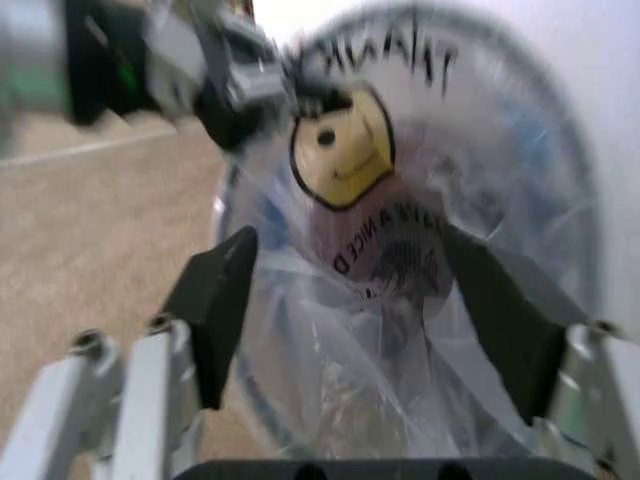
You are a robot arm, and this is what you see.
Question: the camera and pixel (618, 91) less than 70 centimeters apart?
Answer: Yes

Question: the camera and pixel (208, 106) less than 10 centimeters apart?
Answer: No

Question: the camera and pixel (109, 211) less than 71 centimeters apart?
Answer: No

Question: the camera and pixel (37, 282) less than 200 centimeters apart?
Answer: Yes

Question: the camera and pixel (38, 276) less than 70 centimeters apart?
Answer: No

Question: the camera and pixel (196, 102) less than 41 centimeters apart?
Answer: Yes

